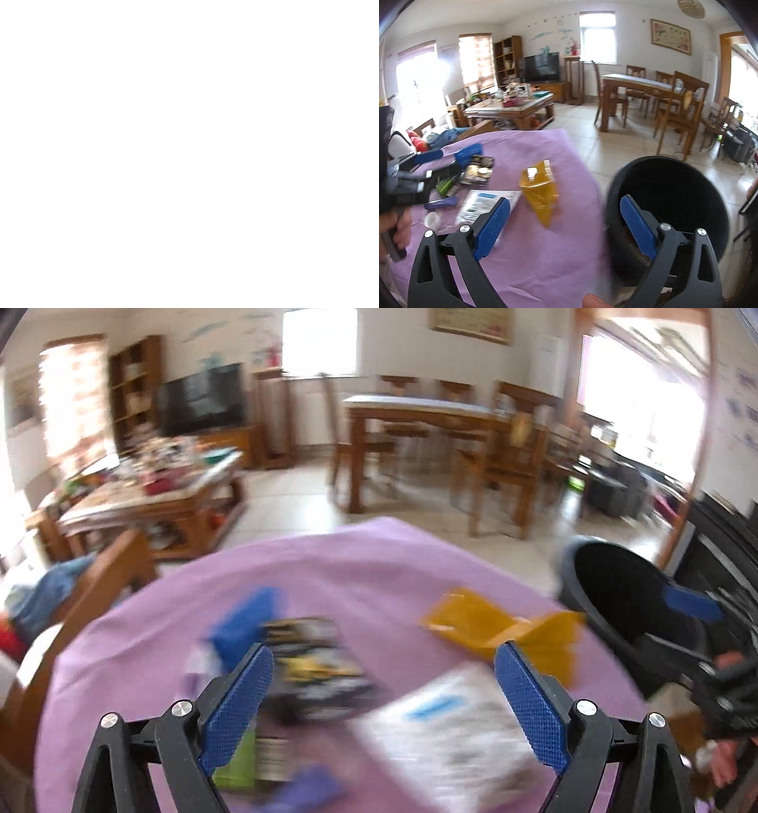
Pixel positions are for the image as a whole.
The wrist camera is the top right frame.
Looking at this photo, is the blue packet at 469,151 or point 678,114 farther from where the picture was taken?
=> As for the blue packet at 469,151 and point 678,114, the farther away is point 678,114.
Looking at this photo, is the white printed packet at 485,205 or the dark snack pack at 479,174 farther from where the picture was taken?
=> As for the white printed packet at 485,205 and the dark snack pack at 479,174, the farther away is the dark snack pack.
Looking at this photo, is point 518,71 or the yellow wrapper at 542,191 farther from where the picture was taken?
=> As for point 518,71 and the yellow wrapper at 542,191, the farther away is point 518,71.
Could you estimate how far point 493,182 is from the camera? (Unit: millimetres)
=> Looking through the camera, point 493,182 is about 256 millimetres away.
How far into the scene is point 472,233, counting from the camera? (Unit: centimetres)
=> Point 472,233 appears at a camera distance of 6.1 centimetres.
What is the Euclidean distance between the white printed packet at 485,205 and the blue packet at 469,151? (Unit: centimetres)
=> From the white printed packet at 485,205 to the blue packet at 469,151 it is 16.3 centimetres.
